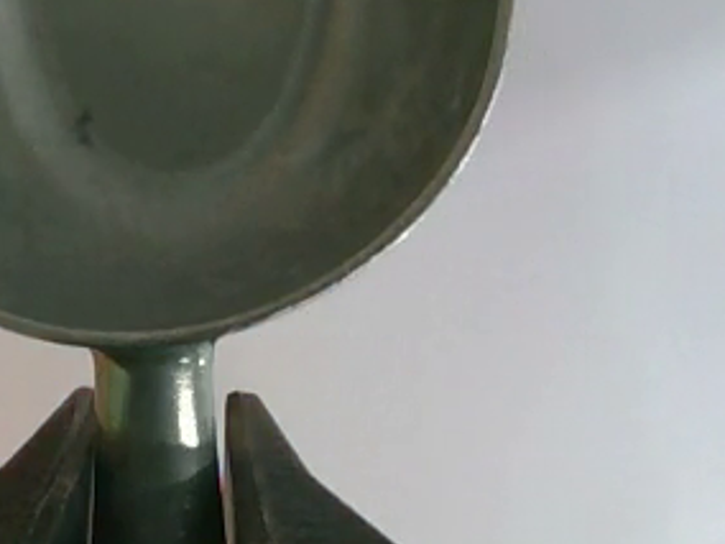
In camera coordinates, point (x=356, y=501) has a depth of 641 millimetres.
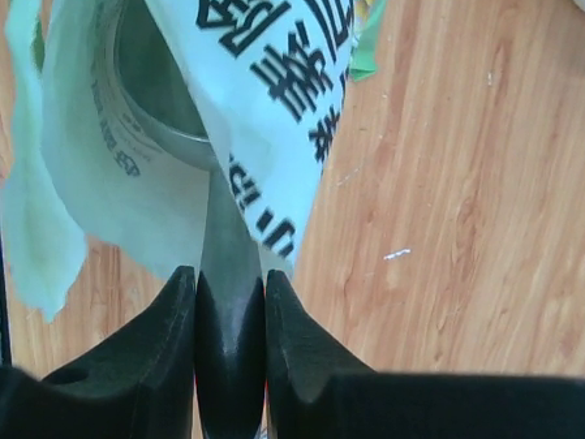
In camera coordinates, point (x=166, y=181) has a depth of 169 millimetres.
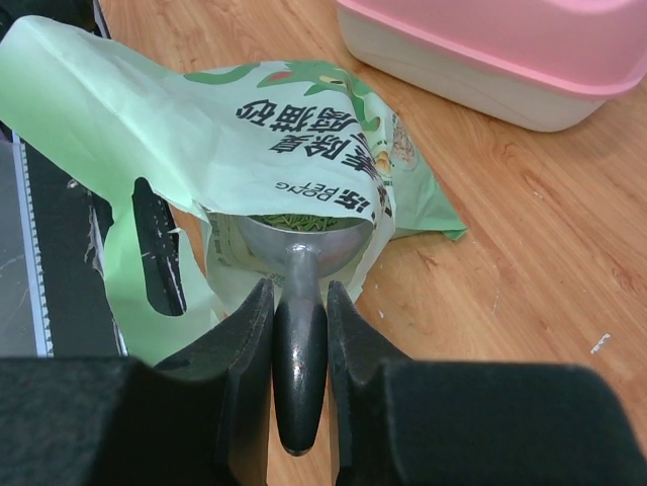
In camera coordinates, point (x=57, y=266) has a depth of 356 millimetres.
